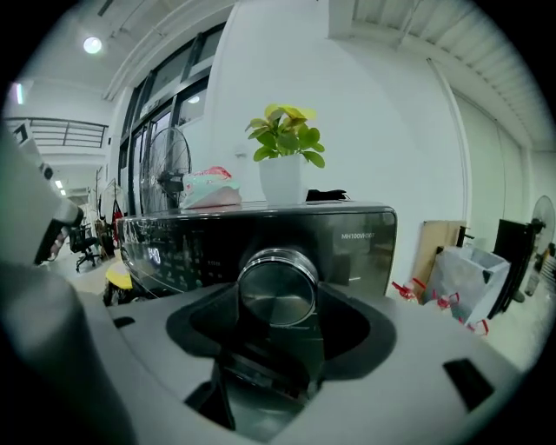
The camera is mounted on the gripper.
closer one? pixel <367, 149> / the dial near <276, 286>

dial near <276, 286>

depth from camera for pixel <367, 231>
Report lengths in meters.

0.094

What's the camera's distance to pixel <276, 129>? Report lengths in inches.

6.2

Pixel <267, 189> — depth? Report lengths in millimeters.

194

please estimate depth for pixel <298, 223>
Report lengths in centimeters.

10.2

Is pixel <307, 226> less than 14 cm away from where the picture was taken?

yep

